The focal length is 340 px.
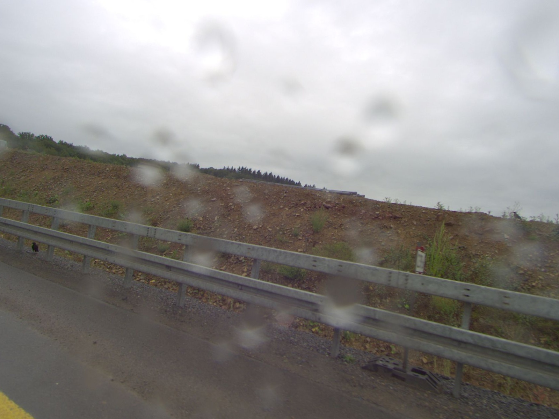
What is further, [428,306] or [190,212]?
[190,212]

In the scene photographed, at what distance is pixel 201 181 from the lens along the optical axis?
692 inches

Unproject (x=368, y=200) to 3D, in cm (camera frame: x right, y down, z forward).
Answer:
(333, -33, 1307)

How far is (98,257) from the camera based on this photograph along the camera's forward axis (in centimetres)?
600

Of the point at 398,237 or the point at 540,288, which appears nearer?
the point at 540,288

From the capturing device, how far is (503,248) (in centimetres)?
975

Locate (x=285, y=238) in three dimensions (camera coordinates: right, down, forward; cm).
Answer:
(22, 96, 1193)

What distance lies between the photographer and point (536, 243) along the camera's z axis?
31.6ft

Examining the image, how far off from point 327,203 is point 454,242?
4662mm

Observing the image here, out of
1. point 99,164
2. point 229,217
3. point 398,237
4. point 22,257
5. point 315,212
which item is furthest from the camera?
point 99,164

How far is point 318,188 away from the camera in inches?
599

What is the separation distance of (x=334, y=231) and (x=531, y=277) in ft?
18.1

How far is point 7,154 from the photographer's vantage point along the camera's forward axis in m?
28.7

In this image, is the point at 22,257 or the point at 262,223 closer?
the point at 22,257

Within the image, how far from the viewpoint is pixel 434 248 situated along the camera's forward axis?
31.6 ft

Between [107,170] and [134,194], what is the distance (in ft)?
18.6

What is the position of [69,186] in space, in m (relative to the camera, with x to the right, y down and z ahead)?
(-12.17, -1.29, 19.70)

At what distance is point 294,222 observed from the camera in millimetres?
12684

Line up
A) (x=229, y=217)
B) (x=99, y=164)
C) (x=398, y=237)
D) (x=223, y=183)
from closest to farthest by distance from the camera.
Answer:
(x=398, y=237), (x=229, y=217), (x=223, y=183), (x=99, y=164)

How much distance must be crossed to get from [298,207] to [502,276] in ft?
23.3

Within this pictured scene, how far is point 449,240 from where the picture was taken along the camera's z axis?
34.7 ft

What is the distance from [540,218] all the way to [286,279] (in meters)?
7.65

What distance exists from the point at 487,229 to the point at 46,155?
98.2ft
